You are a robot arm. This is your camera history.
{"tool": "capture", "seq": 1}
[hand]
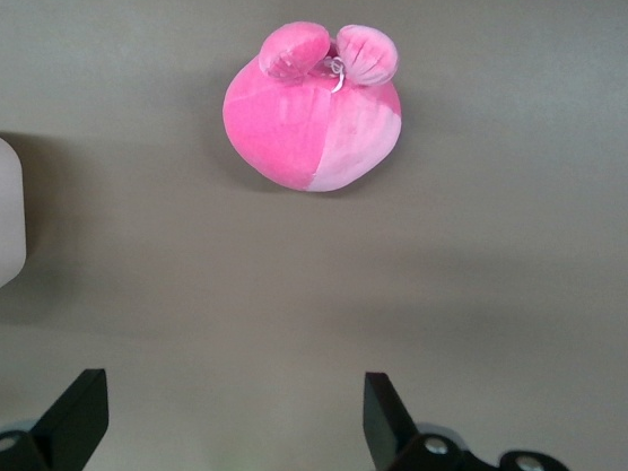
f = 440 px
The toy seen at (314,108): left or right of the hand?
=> For the toy seen at (314,108), it's right.
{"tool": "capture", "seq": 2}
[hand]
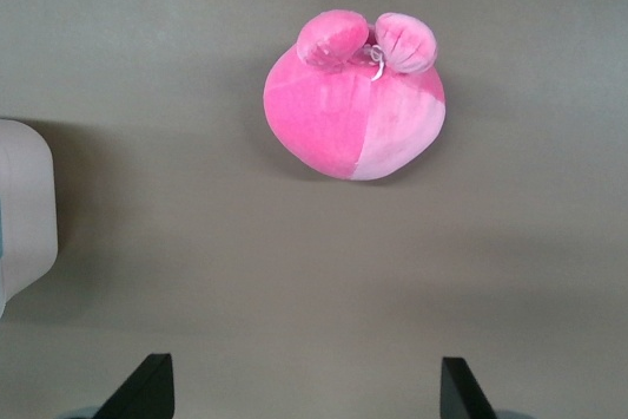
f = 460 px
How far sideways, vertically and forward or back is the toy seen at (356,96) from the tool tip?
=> Go 2.6 centimeters to the right, 12.5 centimeters up and 25.3 centimeters forward.
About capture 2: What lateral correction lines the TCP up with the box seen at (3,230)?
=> 31.9 centimeters to the left, roughly.
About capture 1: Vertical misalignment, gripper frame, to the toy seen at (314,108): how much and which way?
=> 13.6 centimeters up in the wrist view.
